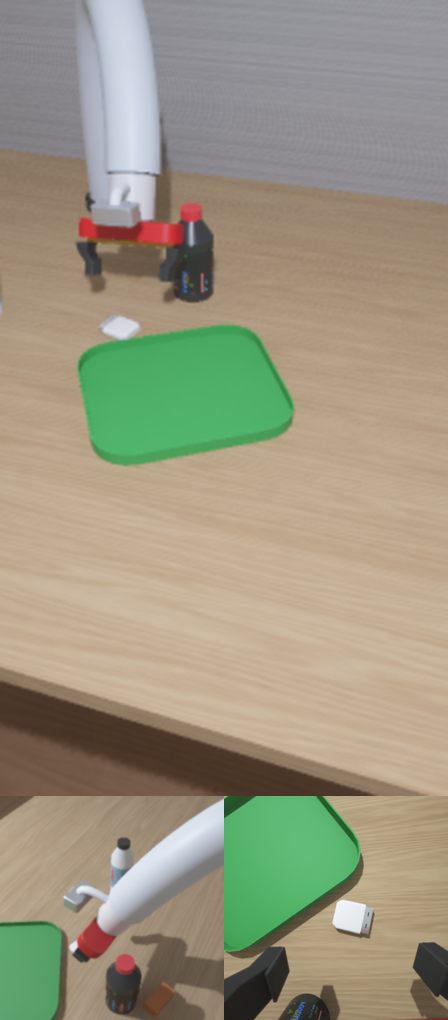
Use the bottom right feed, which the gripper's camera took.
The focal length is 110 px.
L/R offset to the tray from the tips? (Unit: cm) left 9.2 centimetres
Up or down relative to the camera picture to get the arm pointing at the tray? up
Along the approach axis only, how far from the fingertips to the plug? (Unit: cm) approx. 6.4 centimetres
Is the target, the plug, left or right of where the fingers are? right
How much more must the gripper move forward for its fingers to be level with the tray? (Unit: cm) approx. 11.6 centimetres
I'd like to know the vertical offset, gripper frame, from my fingers' line to the plug. (Unit: cm) up 0.5 centimetres
